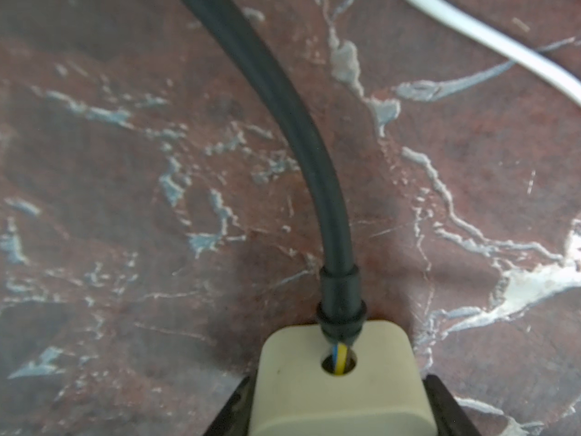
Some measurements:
| the cream bar @ 329,402 range from camera | 7.3 cm |
| camera range to point 490,74 | 6.9 cm |
| straight-line distance the cream bar @ 329,402 to point 365,176 | 5.2 cm |
